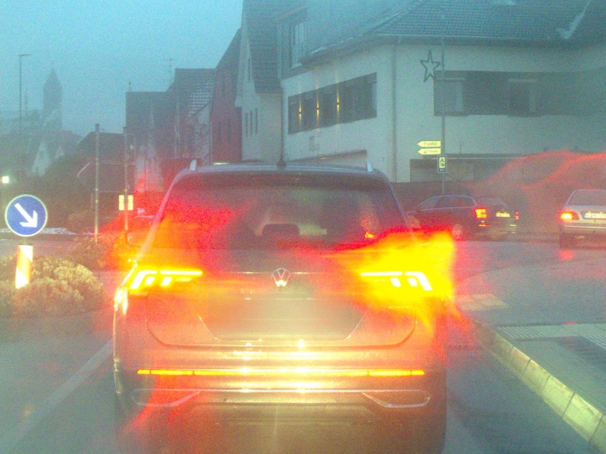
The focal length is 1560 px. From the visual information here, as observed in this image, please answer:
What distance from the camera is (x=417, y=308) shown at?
778 centimetres

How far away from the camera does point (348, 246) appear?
7.76 meters

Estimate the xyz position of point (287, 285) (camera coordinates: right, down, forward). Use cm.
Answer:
(-8, 29, 776)

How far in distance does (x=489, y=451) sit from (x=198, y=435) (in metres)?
2.04

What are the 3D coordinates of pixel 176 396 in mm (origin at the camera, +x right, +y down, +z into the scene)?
(-622, 833, 7706)

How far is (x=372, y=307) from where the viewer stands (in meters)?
7.79

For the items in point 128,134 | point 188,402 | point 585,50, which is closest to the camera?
point 188,402

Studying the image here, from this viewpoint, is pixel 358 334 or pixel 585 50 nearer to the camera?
pixel 358 334

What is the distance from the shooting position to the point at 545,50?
61.1 meters

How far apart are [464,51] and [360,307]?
174 ft

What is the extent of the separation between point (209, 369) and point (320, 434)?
0.63 m

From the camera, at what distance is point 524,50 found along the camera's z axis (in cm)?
6070

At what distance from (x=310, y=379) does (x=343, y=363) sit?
0.18 metres

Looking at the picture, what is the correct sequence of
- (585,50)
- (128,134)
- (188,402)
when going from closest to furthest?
(188,402), (128,134), (585,50)

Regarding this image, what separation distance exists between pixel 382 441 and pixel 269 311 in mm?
843

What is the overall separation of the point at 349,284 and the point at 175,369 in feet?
3.14

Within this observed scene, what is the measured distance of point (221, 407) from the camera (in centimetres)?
765

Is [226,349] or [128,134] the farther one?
[128,134]

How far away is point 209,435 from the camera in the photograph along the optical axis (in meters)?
7.66

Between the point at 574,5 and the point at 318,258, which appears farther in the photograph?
the point at 574,5

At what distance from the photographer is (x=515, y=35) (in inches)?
2363

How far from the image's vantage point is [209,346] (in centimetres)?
773

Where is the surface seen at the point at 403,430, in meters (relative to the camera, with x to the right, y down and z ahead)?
(0.50, 1.00, 7.77)
